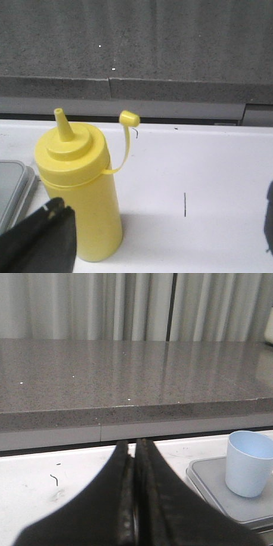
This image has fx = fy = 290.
lateral move to align with the bottle at (81, 185): 7 cm left
tool tip to the bottle at (81, 185) along axis: 12 cm
